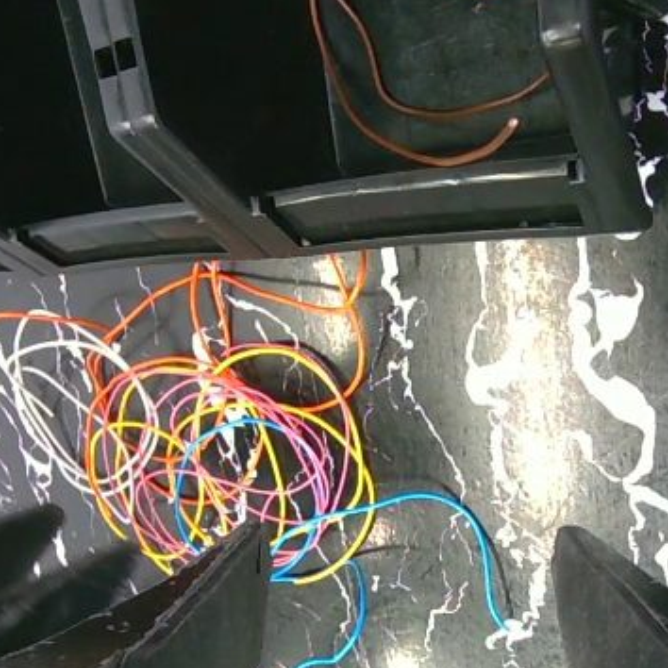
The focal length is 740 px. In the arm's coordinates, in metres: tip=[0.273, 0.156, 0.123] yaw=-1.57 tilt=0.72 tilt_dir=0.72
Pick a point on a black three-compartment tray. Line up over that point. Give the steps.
Black three-compartment tray: at (2, 127)
Going straight down, the gripper lands at: (587, 402)
Gap right in the image ≈ -0.214 m
Gap up in the image ≈ 0.089 m
Image right, in the arm's axes = (cos(yaw), sin(yaw)) = (cos(-1.57), sin(-1.57)) = (0.001, -1.000)
Image up, in the arm's axes = (-sin(yaw), cos(yaw)) = (1.000, 0.001)
Move = gap right × image right + gap up × image up = -0.214 × (0.001, -1.000) + 0.089 × (1.000, 0.001) = (0.089, 0.214) m
Target = tip + move = (0.273, 0.156) + (0.089, 0.214) = (0.362, 0.370) m
Distance to move = √(0.089² + 0.214²) = 0.232 m
Already lined up (within 0.02 m)? 0.232 ≥ 0.02, so no
